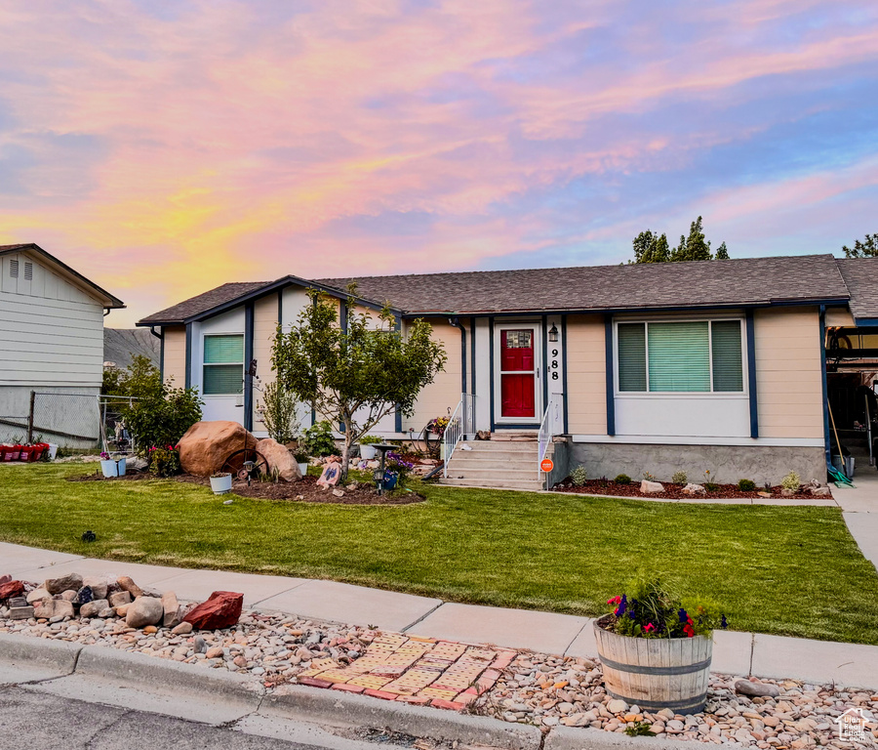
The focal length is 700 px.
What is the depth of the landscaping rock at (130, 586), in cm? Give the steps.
Endpoints: (119, 576), (138, 596)
Real size ≈ 22.7 cm
Apparent size = √((138 - 119)² + (596 - 576)²) = 28 px
Depth = focal length × real size / apparent size = 700 × 22.7 / 28 = 567.5 cm
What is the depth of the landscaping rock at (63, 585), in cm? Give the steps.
Endpoints: (45, 588), (82, 579)
Real size ≈ 32.0 cm
Apparent size = √((82 - 45)² + (588 - 579)²) = 38 px
Depth = focal length × real size / apparent size = 700 × 32.0 / 38 = 589.5 cm
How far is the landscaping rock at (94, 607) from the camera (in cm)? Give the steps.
Endpoints: (79, 611), (109, 607)
Real size ≈ 23.6 cm
Apparent size = √((109 - 79)² + (611 - 607)²) = 30 px
Depth = focal length × real size / apparent size = 700 × 23.6 / 30 = 550.7 cm
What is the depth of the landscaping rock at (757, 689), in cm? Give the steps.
Endpoints: (734, 686), (780, 692)
Real size ≈ 26.9 cm
Apparent size = √((780 - 734)² + (692 - 686)²) = 46 px
Depth = focal length × real size / apparent size = 700 × 26.9 / 46 = 409.3 cm
